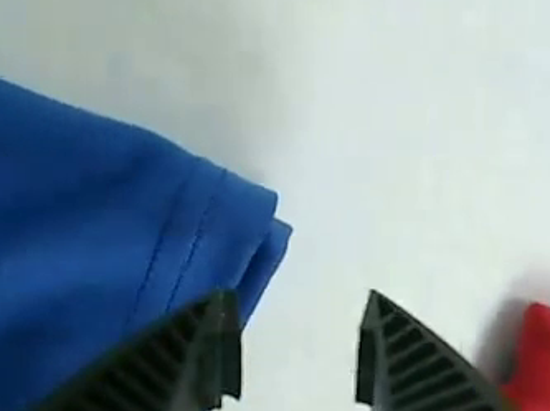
Of the point at [441, 106] and the point at [218, 368], the camera is closer to the point at [218, 368].
By my estimate, the point at [185, 40] is 15.3 cm from the camera.
The point at [14, 354] lies at roughly 15.4 cm from the camera.
The point at [14, 354] and the point at [185, 40] sit about 7.4 cm from each other.
The distance from the camera to the point at [303, 195] is 16.3 cm.
The point at [52, 230] sits 15.0 cm from the camera.
The point at [519, 28] sits 15.6 cm from the camera.
